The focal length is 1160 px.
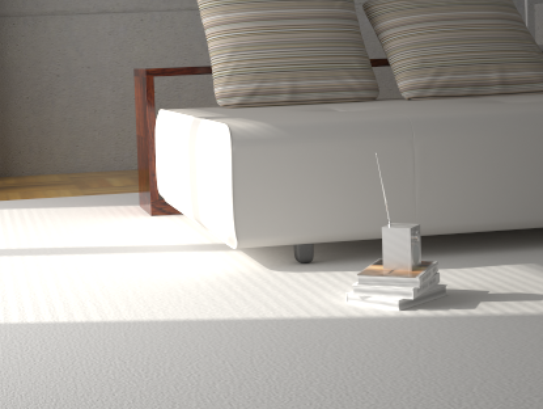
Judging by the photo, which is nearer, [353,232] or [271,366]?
[271,366]

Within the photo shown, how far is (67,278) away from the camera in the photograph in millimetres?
4084

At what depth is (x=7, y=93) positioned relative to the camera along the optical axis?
7700 mm

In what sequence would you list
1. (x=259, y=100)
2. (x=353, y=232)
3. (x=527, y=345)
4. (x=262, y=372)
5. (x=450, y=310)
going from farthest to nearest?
(x=259, y=100), (x=353, y=232), (x=450, y=310), (x=527, y=345), (x=262, y=372)

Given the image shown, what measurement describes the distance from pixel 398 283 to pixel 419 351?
50 centimetres

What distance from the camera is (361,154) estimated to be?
4.17m

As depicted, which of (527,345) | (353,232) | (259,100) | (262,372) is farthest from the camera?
(259,100)

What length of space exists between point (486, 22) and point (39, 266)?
260 cm

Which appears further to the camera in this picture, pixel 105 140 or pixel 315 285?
pixel 105 140

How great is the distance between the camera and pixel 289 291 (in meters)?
3.78

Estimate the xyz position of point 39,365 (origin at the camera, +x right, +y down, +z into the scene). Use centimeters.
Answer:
(-59, 41, 294)

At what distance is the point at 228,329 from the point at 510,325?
769 mm

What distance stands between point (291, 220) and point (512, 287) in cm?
80

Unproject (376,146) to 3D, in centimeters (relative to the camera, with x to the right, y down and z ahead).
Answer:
(37, -21, 418)

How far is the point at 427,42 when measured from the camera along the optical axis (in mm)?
5558

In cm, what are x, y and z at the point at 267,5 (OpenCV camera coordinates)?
(-2, -95, 552)

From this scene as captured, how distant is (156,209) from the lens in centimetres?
562

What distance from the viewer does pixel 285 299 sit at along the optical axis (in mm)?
3658

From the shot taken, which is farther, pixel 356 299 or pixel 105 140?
pixel 105 140

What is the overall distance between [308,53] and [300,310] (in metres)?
2.18

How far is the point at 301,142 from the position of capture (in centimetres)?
411

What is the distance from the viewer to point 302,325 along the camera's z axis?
10.9 feet

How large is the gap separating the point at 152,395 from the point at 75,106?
17.6 ft
